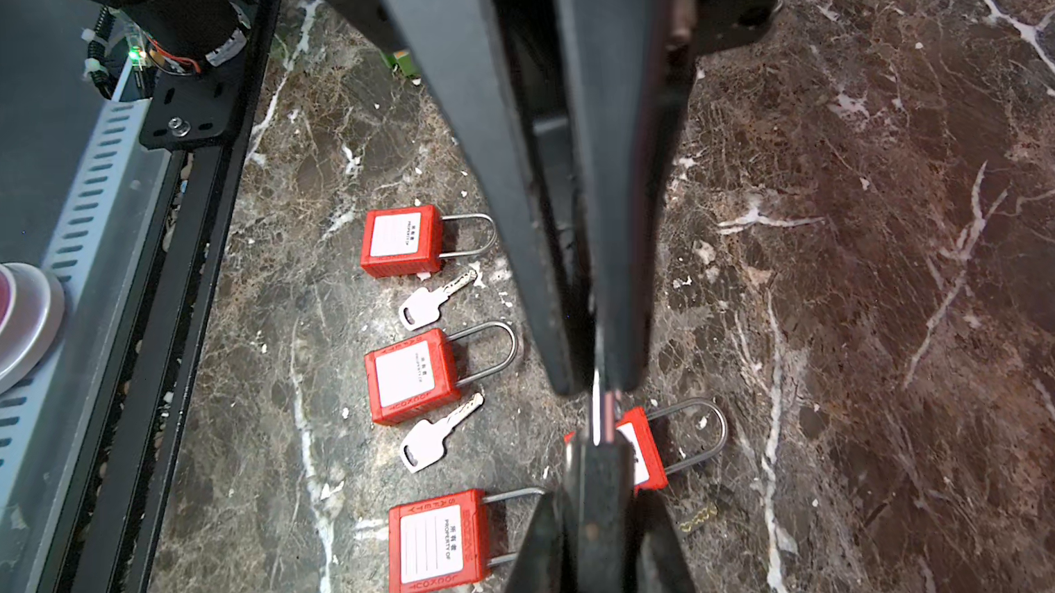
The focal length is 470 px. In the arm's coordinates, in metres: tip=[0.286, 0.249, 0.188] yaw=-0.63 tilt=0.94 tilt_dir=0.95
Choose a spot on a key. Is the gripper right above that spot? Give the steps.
Key: pixel (603, 418)
Where the gripper would land: (595, 508)
Gap right in the image ≈ 0.003 m
Gap up in the image ≈ 0.015 m
Image right, in the arm's axes = (cos(yaw), sin(yaw)) = (cos(-0.63), sin(-0.63)) = (0.808, -0.589)
Image up, in the arm's axes = (-sin(yaw), cos(yaw)) = (0.589, 0.808)
Move = gap right · image right + gap up · image up = 0.003 · (0.808, -0.589) + 0.015 · (0.589, 0.808) = (0.011, 0.010) m
Goal = tip + move = (0.286, 0.249) + (0.011, 0.010) = (0.297, 0.259) m
Length of the move = √(0.011² + 0.010²) = 0.015 m
Lined up (within 0.02 m)? 0.015 < 0.02, so yes
